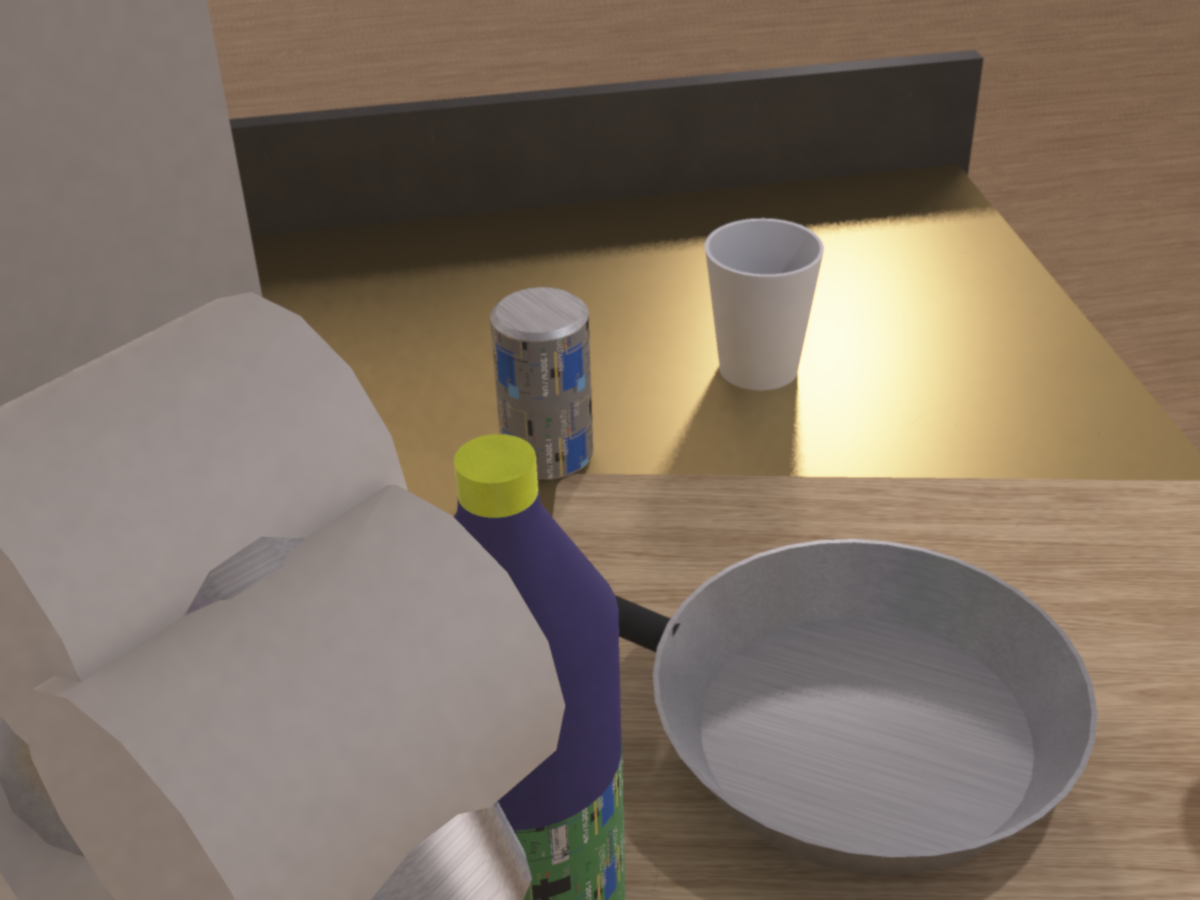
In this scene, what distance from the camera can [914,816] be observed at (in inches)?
31.14

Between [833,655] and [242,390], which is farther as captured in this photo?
[833,655]

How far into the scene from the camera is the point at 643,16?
4089 millimetres

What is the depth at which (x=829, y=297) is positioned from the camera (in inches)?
48.49

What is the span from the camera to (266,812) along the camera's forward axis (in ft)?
1.182

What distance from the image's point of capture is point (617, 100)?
1.326 m

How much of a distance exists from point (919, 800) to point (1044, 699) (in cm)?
9.9

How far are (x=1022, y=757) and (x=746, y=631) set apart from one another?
175 millimetres

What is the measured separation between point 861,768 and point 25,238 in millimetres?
513

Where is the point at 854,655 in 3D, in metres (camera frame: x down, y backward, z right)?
(0.123, -0.889, 0.153)

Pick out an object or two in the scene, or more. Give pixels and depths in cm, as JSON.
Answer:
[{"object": "can", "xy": [545, 377], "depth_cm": 98.5}]

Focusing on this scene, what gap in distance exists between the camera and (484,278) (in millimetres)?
1272

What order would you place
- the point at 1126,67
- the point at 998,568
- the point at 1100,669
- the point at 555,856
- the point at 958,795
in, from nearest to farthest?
the point at 555,856 < the point at 958,795 < the point at 1100,669 < the point at 998,568 < the point at 1126,67

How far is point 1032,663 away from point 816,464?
245mm

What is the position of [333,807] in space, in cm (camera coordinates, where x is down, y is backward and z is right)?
(8.9, -37.0, -6.7)

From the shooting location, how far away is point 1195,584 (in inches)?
36.91

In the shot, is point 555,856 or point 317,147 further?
point 317,147

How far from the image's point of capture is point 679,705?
0.831m
